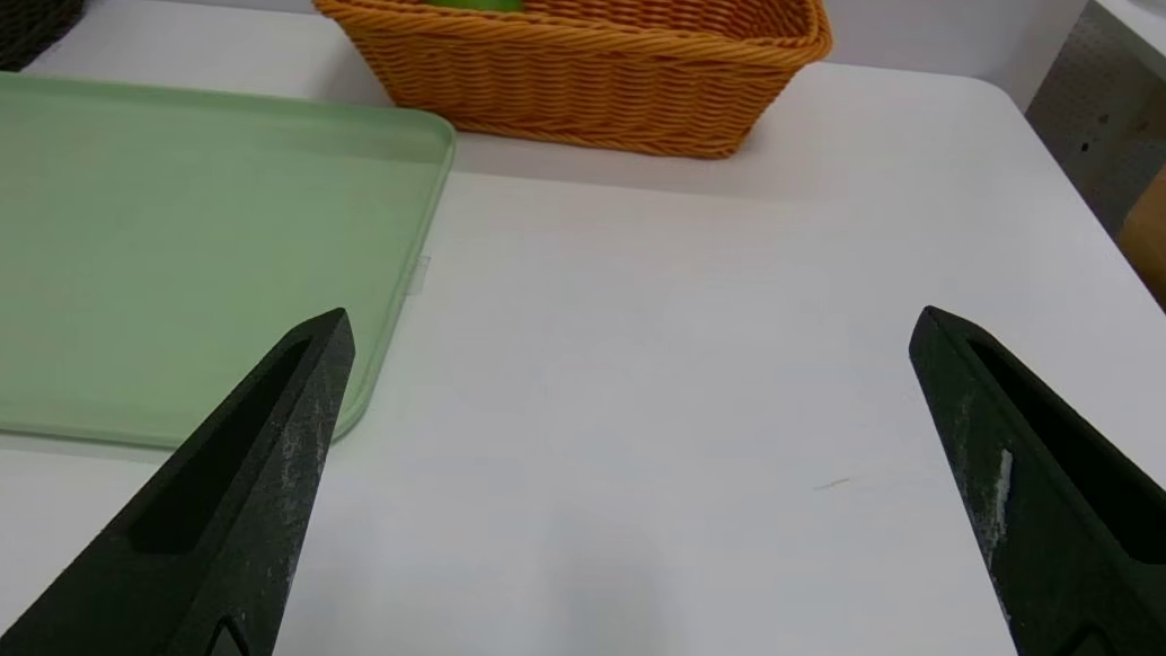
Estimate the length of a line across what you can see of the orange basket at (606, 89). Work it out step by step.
Physical size ≈ 26.5 cm
Edge pixels: (361, 55), (824, 55)
Apparent size = 824 - 361 = 463 px
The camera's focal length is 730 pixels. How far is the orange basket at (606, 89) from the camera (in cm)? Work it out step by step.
Depth = focal length * physical size / apparent size = 730 * 26.5 / 463 = 41.8 cm
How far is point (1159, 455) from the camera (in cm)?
32.5
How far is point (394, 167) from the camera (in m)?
0.440
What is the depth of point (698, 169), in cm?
46.3
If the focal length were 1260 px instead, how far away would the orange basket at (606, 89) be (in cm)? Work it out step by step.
Depth = focal length * physical size / apparent size = 1260 * 26.5 / 463 = 72.1 cm
